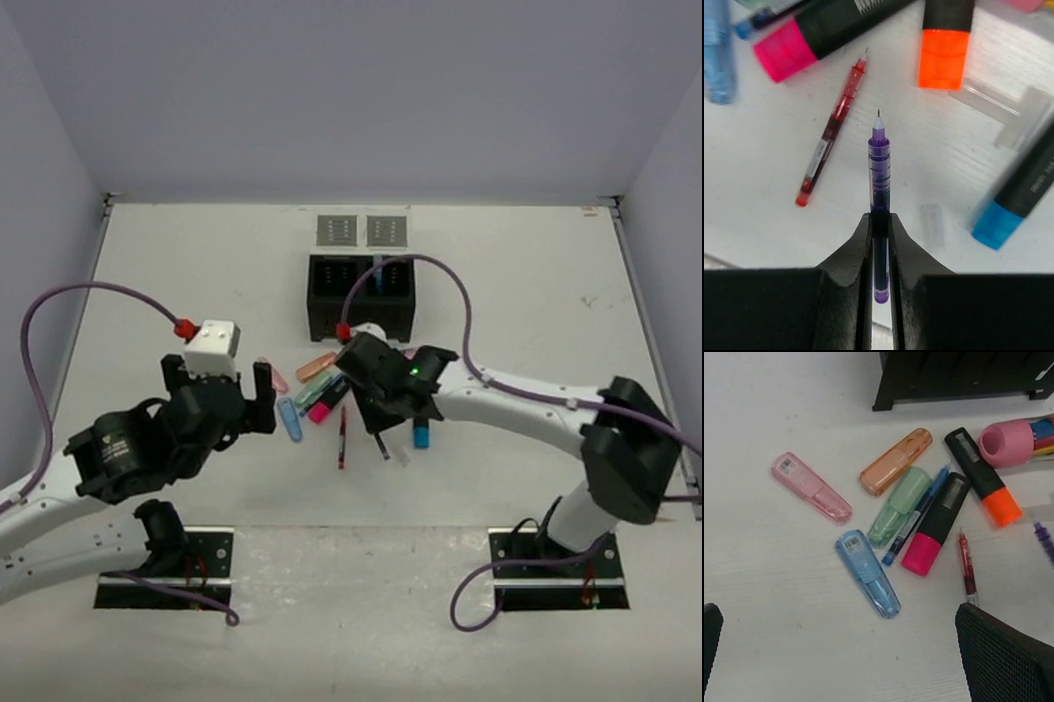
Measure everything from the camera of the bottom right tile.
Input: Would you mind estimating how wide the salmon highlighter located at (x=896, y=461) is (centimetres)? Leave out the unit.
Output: 2.5
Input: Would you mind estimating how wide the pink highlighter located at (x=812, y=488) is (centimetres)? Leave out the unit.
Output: 2.5
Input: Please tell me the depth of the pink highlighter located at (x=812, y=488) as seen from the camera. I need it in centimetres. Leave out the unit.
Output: 35.7
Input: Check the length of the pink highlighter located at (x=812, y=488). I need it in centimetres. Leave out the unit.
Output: 8.5
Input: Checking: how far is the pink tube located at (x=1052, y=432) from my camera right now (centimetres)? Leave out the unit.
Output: 35.9
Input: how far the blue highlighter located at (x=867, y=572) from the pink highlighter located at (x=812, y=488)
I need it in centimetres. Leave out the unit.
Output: 9.1
